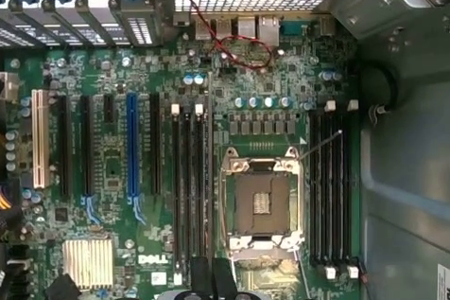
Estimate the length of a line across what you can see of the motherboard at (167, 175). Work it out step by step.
Real span ≈ 31.4 cm
Opposite edges: (11, 187), (357, 162)
Span in pixels = √((357 − 11)² + (187 − 162)²) = 347 px
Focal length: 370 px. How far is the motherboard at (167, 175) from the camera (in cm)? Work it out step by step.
Depth = focal length × real span / span in pixels = 370 × 31.4 / 347 = 33.5 cm
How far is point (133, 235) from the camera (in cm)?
34.2
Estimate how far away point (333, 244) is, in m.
0.34
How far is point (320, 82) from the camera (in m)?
0.34
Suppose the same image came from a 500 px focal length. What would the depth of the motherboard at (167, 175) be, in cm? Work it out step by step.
Depth = focal length × real span / span in pixels = 500 × 31.4 / 347 = 45.2 cm
